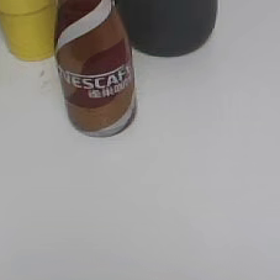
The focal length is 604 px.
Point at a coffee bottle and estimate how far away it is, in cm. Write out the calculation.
Pixel: (93, 57)
Edge pixels: (56, 43), (124, 29)
Span in pixels = √((124 − 56)² + (43 − 29)²) = 69 px
Physical span ≈ 4.8 cm
Distance = focal length × physical span / span in pixels = 604 × 4.8 / 69 = 42.0 cm
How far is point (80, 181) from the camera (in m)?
0.447
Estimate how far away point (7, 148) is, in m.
0.468
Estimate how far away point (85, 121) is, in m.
0.460
